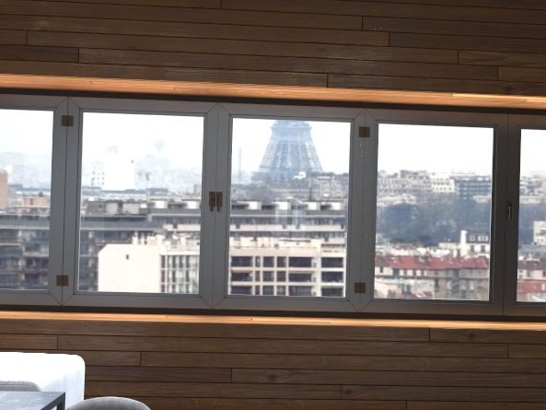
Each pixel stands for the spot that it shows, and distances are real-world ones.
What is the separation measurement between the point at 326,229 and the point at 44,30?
2.10 metres

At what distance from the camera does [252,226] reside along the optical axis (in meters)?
5.37

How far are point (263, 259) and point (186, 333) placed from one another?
0.78 metres

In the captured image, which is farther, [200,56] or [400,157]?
[400,157]

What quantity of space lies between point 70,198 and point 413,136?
2.27 meters

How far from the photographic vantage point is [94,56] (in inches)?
195

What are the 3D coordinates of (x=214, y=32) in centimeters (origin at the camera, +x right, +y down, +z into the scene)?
(-35, -102, 495)

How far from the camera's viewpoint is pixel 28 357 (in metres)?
3.95

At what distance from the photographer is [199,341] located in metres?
4.88

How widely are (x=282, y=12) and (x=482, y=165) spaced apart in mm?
1658

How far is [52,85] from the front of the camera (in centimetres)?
523

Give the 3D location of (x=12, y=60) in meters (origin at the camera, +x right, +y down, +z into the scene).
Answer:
(-1.52, -0.84, 4.95)

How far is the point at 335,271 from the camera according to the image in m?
5.35

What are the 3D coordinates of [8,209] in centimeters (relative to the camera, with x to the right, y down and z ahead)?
(-169, 3, 539)

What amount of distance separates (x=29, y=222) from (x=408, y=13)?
274 cm

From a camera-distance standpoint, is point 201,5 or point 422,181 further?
point 422,181

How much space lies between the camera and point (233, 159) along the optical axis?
17.7 feet

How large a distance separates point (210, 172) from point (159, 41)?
909mm

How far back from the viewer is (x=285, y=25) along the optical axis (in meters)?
4.94

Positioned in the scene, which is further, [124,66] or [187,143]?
[187,143]

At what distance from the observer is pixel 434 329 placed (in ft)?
16.0
